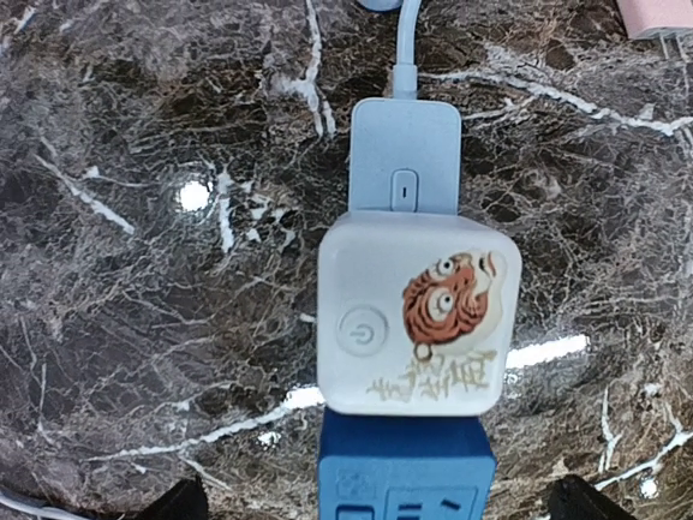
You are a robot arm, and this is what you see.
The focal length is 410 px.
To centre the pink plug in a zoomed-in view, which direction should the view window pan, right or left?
right
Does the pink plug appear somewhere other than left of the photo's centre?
yes
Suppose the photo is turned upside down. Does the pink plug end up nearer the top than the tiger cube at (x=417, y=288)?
no
